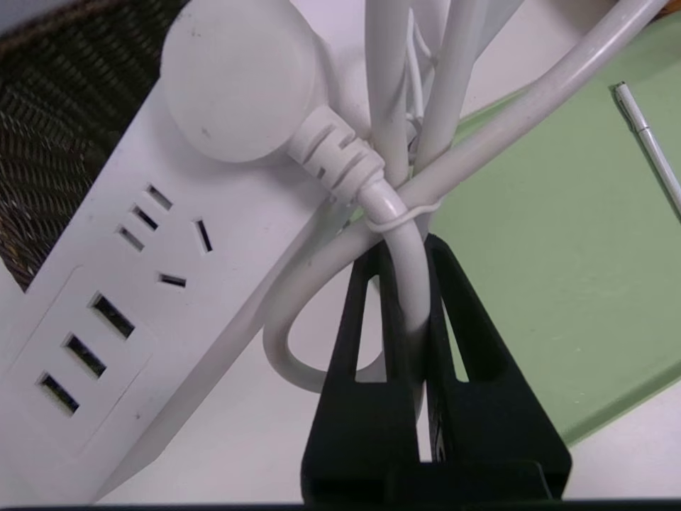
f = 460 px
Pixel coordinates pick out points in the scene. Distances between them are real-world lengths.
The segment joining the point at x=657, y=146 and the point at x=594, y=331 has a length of 6.7 in.
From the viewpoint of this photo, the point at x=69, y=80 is 13.8 in away.
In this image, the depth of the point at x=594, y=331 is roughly 13.9 in.
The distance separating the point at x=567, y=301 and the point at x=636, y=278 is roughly 2.4 in.
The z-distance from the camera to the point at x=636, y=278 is 14.2 in.
